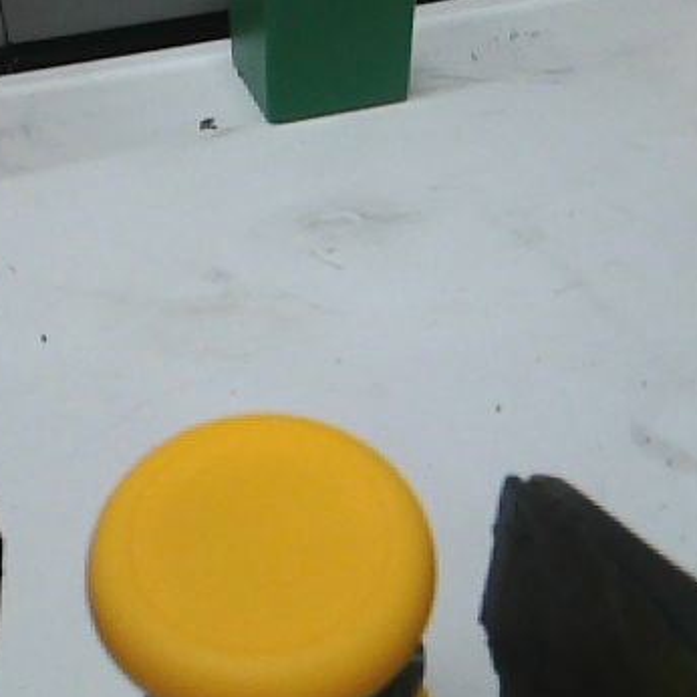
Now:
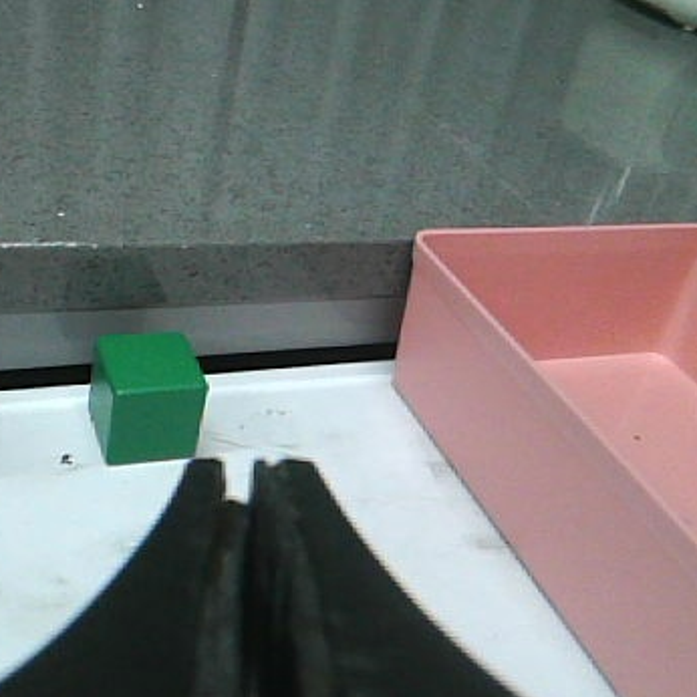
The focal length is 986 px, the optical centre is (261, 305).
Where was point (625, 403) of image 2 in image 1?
out of view
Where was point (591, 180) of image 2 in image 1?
out of view
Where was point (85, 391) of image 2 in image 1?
[226, 46]
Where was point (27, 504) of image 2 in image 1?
[154, 184]
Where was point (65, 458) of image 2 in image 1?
[207, 122]
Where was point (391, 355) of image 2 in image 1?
out of view
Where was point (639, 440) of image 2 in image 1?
out of view
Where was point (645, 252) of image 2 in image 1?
out of view
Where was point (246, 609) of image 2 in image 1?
on the gripper
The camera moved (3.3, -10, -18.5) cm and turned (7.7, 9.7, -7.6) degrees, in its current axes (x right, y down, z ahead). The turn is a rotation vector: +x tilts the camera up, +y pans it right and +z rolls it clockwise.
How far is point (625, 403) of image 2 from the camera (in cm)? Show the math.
In image 1: out of view, so can't triangulate
Estimated depth ≈ 63.4 cm
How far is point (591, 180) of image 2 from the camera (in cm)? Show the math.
In image 1: out of view, so can't triangulate
Estimated depth ≈ 70.3 cm
